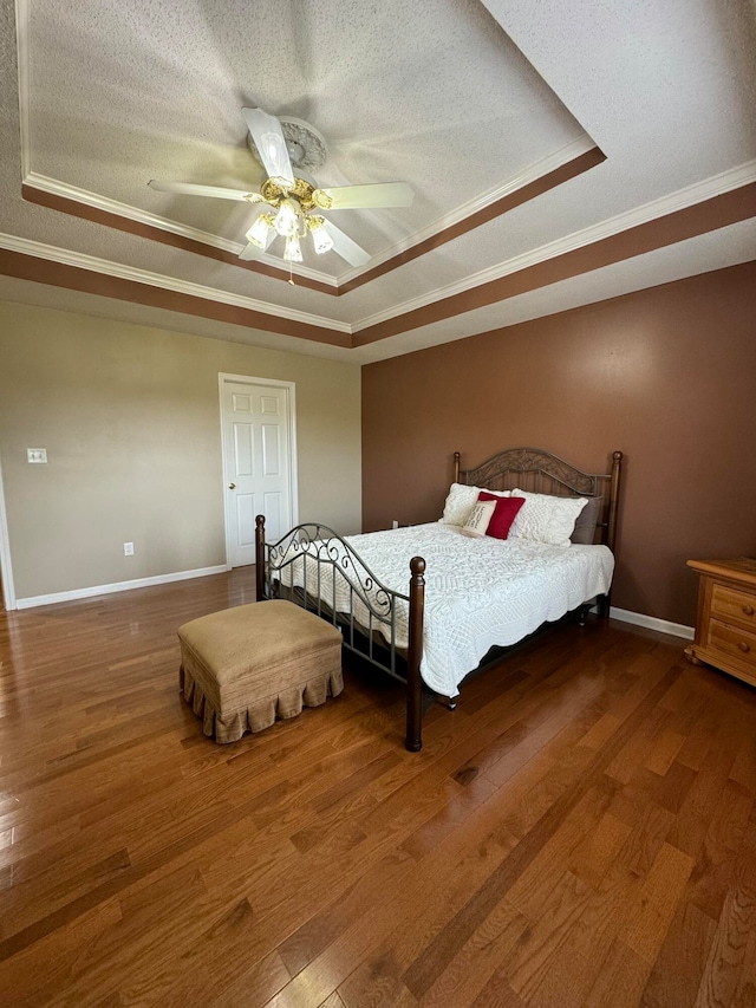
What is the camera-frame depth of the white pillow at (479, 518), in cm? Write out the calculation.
Edge pixels: (486, 501), (472, 537)
True size across the view ≈ 32.4 cm
Size in pixels = √((486 − 472)² + (537 − 501)²) = 39 px
Focal length ≈ 400 px
Distance from the camera = focal length × true size ÷ size in pixels = 400 × 32.4 ÷ 39 = 332.3 cm
